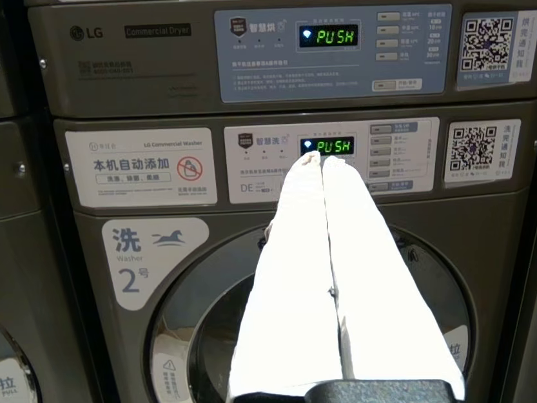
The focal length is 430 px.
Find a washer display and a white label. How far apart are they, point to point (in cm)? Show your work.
Washer display: pixel (171, 258), depth ≈ 60.3 cm
White label: pixel (140, 168), depth ≈ 55.0 cm
Gap across the image ≈ 12.8 cm
Depth gap = 60.3 - 55.0 = 5.3 cm
Total distance = sqrt(gap across the image^2 + depth gap^2) = sqrt(12.8^2 + 5.3^2) = 13.9 cm
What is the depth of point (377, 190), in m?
0.581
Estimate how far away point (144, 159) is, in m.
0.546
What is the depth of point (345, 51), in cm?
50.4
